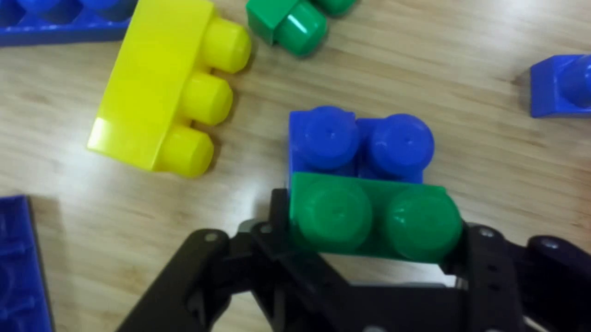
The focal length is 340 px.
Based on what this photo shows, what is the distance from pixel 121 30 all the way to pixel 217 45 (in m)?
0.058

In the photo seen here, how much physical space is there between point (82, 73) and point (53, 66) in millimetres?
18

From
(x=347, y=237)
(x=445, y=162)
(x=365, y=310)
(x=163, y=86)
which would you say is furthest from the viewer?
(x=445, y=162)

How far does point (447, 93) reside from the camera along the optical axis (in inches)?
7.89

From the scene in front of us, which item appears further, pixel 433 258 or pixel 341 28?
pixel 341 28

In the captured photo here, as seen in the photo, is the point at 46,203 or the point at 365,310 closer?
the point at 365,310

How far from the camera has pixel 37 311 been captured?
0.195m

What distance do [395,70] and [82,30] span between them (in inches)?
6.98

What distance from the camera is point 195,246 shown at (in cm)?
10.8

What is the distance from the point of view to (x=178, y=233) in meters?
0.203

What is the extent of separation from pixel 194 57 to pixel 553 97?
7.53 inches

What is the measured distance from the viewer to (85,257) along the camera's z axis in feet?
0.668

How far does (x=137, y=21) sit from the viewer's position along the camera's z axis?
171mm

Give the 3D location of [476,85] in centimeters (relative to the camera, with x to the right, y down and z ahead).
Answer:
(10.7, -4.9, 20.0)

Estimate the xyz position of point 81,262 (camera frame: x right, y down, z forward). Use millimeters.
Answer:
(-128, 57, 204)

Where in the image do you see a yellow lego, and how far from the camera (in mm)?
(152, 87), 171 mm

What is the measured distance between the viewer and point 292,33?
176 mm

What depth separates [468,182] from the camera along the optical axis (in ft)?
0.657
